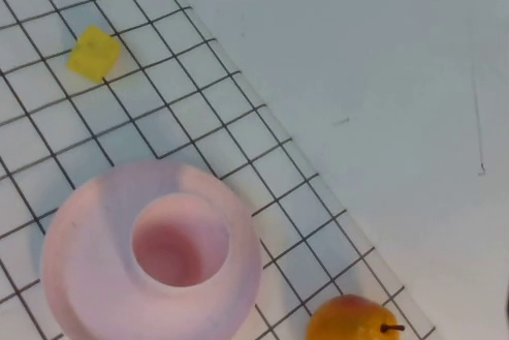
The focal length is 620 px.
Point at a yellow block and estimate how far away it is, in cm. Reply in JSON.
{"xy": [93, 54], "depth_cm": 62.1}
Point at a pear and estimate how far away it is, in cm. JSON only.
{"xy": [347, 322], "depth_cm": 53.7}
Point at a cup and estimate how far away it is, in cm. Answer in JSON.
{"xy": [178, 241], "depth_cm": 54.5}
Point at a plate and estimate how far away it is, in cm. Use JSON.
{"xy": [71, 248], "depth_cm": 53.8}
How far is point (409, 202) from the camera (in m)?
0.565
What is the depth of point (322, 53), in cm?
57.5
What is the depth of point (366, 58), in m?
0.536
